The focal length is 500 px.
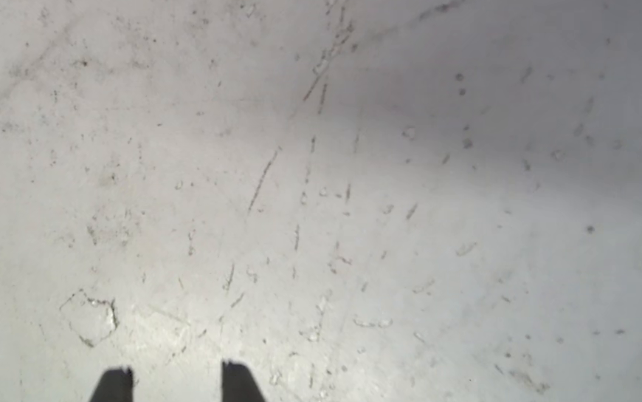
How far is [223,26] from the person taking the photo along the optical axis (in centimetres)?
15.1

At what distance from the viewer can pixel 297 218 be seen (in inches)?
6.43

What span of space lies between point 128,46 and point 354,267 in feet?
0.323

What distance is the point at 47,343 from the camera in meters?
0.187

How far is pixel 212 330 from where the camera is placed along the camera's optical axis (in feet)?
0.577

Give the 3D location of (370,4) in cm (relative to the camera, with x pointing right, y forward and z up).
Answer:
(1.3, 14.6, 5.2)

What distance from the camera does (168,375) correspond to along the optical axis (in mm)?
182

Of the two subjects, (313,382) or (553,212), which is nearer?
(553,212)

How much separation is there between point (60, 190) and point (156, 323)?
58 millimetres

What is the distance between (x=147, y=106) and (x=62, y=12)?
46mm

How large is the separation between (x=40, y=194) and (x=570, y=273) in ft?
0.549

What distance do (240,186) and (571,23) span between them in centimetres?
9.6

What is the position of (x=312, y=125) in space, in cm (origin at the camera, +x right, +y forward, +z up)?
(-0.4, 15.6, 2.2)

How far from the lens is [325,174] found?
0.159 metres

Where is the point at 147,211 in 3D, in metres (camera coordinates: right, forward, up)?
(-0.061, 0.168, -0.004)

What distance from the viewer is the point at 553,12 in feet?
0.470

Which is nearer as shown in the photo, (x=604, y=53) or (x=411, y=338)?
(x=604, y=53)

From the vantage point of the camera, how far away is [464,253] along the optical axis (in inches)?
6.32

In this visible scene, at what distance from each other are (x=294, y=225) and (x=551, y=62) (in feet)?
0.260

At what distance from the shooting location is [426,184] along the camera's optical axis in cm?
15.7

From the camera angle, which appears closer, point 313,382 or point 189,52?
point 189,52
